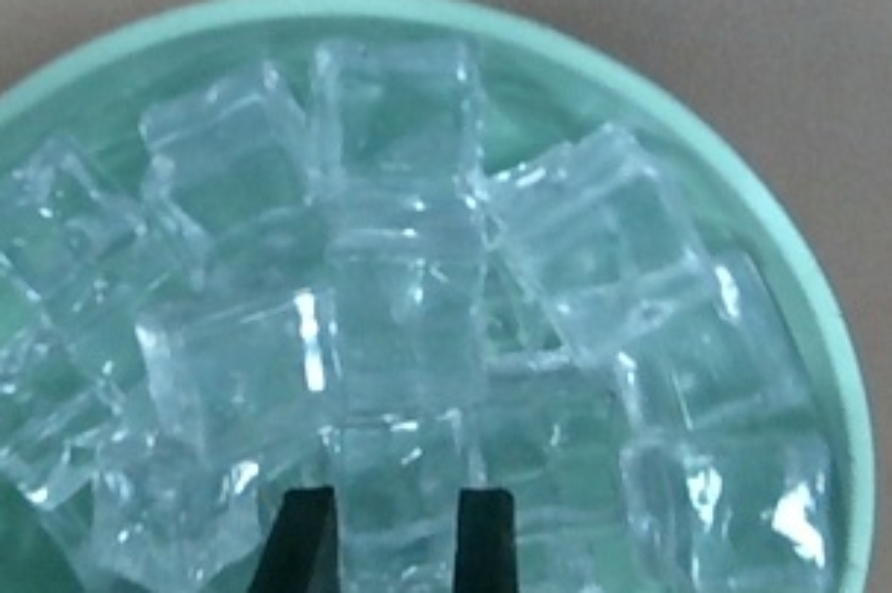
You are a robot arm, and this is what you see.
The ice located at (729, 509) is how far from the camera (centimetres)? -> approx. 15.7 centimetres
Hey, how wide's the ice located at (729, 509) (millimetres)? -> approx. 27 millimetres
